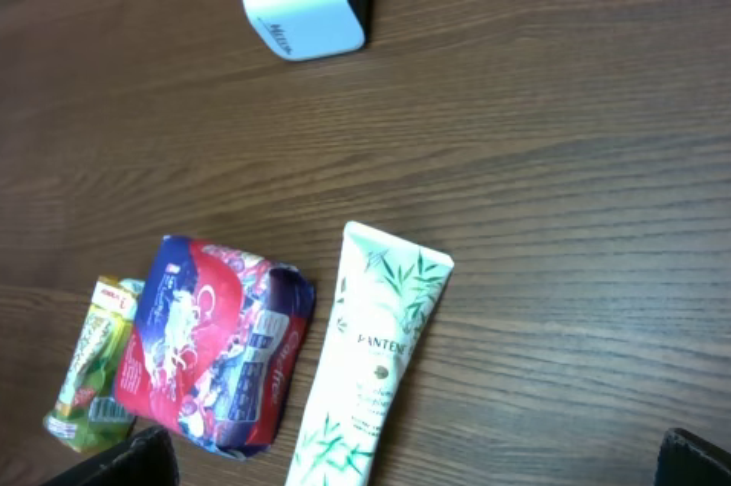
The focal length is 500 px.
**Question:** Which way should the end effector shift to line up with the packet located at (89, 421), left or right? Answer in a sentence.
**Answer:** I'm going with left.

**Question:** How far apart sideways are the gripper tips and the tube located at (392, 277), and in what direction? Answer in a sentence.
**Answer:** My estimate is 1.4cm left.

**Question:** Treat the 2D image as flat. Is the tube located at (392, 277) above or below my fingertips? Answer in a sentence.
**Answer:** The tube located at (392, 277) appears above the fingertips in the 2D image.

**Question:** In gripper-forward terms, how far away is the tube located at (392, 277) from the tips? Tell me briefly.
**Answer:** Close to 20.4cm.

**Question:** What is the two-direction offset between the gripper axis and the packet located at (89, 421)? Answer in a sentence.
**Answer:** The gripper should go 25.1cm left and 19.0cm down.

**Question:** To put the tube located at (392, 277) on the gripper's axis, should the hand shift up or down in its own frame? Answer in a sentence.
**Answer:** Move down.

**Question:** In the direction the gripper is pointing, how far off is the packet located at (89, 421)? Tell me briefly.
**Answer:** 22.4cm along the approach axis.

